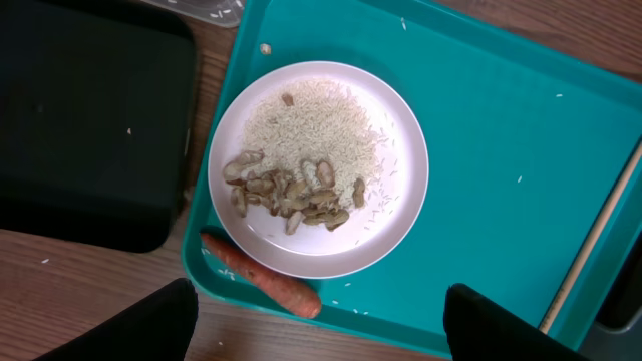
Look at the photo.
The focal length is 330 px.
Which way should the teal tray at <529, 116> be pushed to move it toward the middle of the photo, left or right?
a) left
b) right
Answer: a
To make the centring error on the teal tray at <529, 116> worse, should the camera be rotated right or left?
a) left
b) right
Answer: a
